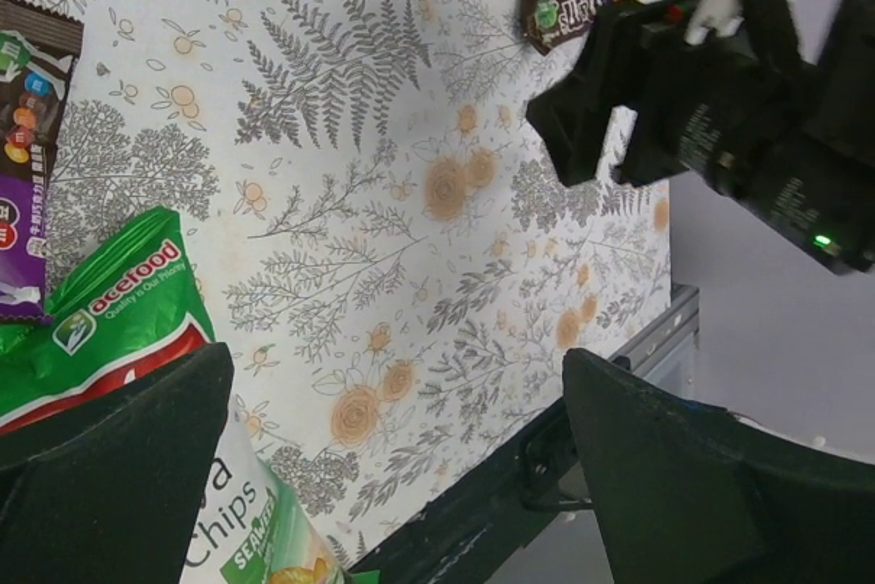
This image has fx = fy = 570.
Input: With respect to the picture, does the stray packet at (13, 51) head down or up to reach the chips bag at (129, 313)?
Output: down
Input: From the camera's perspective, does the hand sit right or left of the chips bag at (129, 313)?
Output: right
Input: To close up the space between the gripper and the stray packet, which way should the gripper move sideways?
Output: left
